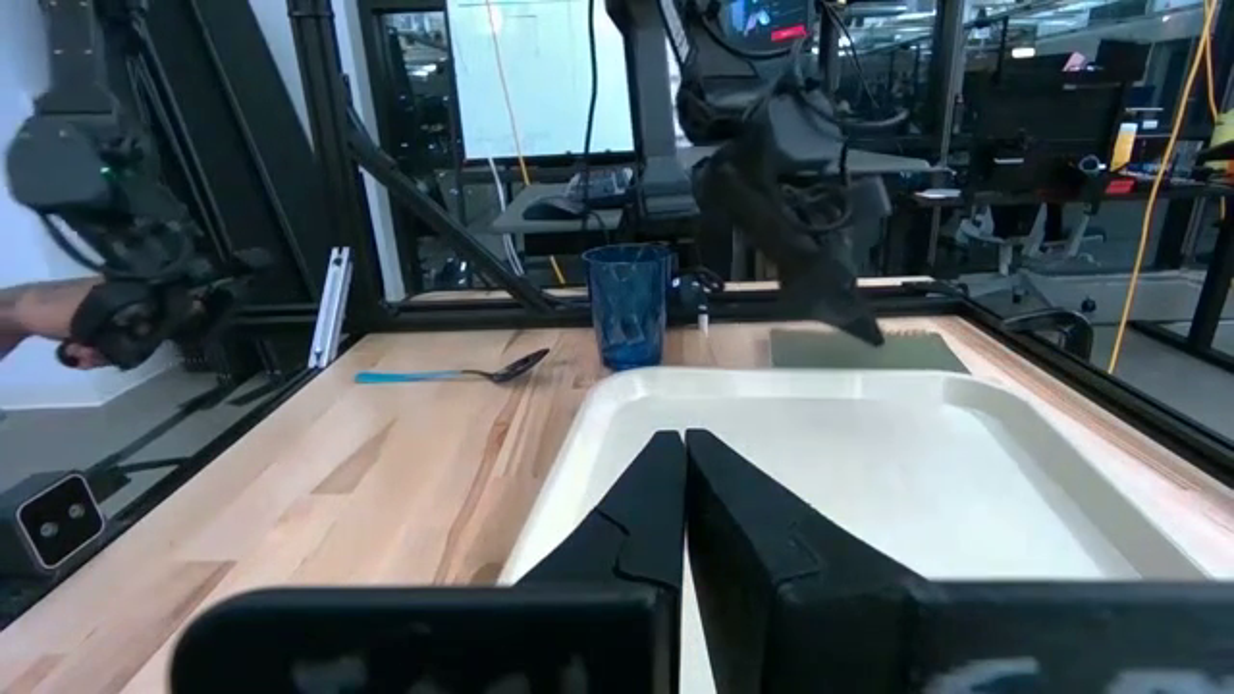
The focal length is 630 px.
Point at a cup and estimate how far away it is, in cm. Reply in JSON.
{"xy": [627, 266], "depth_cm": 57.8}
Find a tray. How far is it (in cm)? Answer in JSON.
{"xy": [914, 452], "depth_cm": 45.8}
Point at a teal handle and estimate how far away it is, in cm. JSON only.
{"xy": [371, 376], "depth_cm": 63.1}
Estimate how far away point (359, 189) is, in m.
0.706
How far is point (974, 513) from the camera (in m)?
0.388
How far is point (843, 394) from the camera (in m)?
0.545
